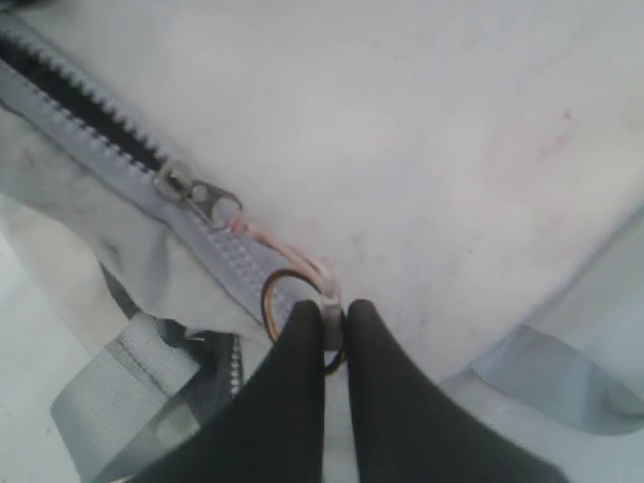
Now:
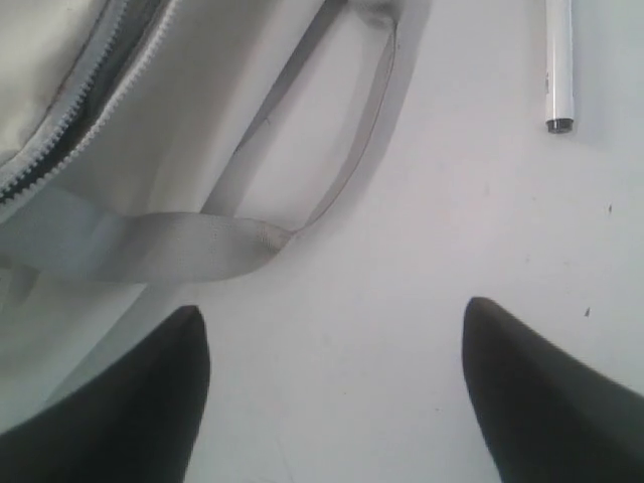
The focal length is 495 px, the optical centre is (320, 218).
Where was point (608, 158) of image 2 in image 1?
out of view
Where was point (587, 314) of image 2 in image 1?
out of view
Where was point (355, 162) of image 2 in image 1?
out of view
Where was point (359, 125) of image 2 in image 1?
out of view
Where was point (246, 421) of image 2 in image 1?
out of view
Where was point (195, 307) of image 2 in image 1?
on the gripper
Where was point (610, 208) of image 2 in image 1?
out of view
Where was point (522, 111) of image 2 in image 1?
out of view
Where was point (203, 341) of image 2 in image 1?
on the gripper
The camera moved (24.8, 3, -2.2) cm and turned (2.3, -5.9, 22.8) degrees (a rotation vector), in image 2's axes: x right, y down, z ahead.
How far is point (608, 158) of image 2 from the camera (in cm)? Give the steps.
In image 1: out of view, so can't triangulate
Depth by eye ≈ 28.3 cm
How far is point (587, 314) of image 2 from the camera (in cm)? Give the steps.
In image 1: out of view, so can't triangulate
Depth by eye ≈ 27.6 cm
